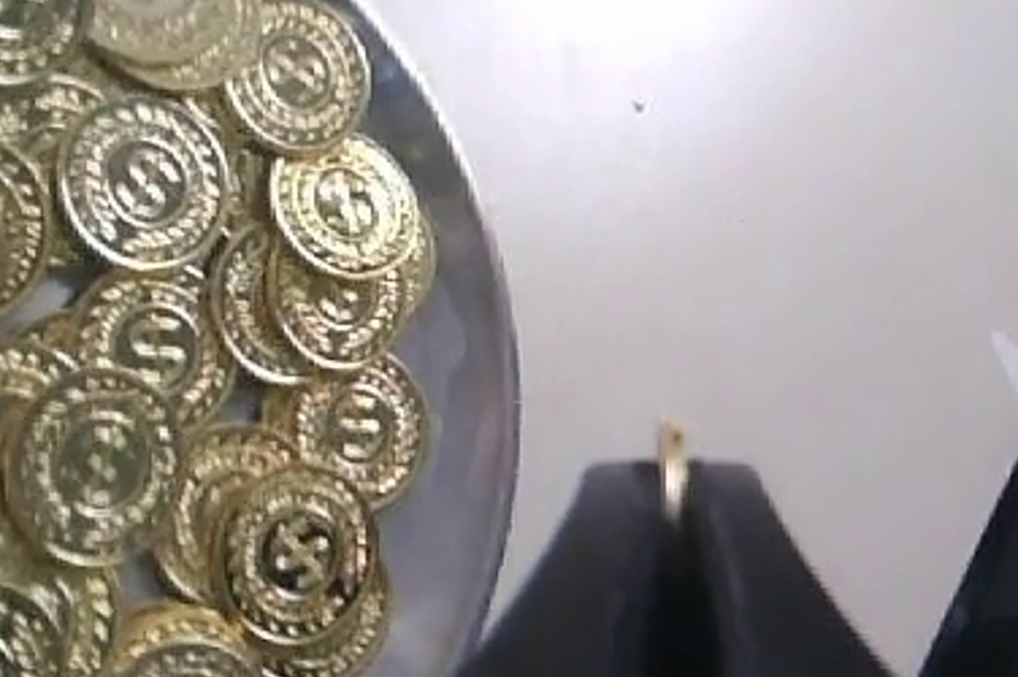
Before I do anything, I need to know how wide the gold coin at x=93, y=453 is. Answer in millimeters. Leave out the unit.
31

